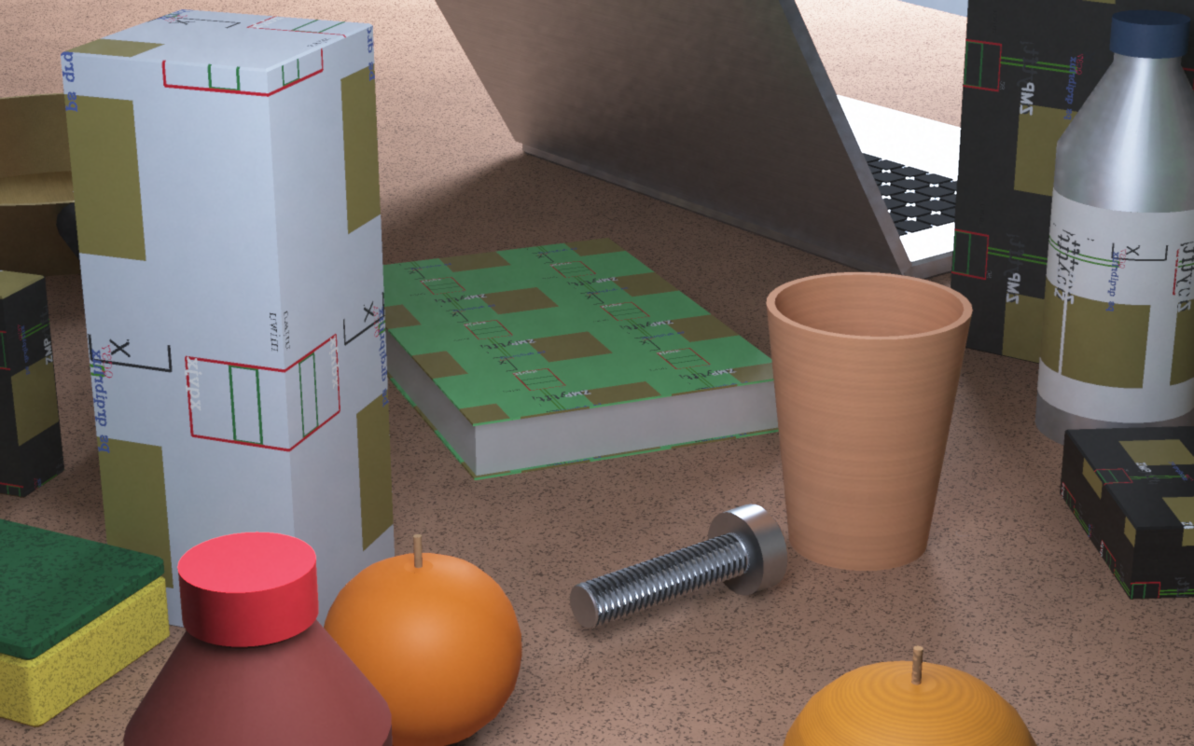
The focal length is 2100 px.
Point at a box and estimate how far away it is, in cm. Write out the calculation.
Position in the image: (234, 285)
Edges: (85, 325), (384, 313)
Size in pixels = sqrt((384 - 85)^2 + (325 - 313)^2) = 299 px
True size: about 10.2 cm
Distance from the camera = focal length * true size / size in pixels = 2100 * 10.2 / 299 = 71.6 cm
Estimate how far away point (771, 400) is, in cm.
87.9
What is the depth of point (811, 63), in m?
0.974
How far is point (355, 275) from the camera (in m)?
0.710
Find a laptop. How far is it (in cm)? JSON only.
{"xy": [718, 122], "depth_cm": 108.1}
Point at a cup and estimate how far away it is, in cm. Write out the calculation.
Position in the image: (864, 410)
Edges: (869, 272), (869, 570)
Size in pixels = 570 - 272 = 298 px
True size: about 11.1 cm
Distance from the camera = focal length * true size / size in pixels = 2100 * 11.1 / 298 = 78.2 cm
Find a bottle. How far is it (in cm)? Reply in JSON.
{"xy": [1123, 243], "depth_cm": 82.7}
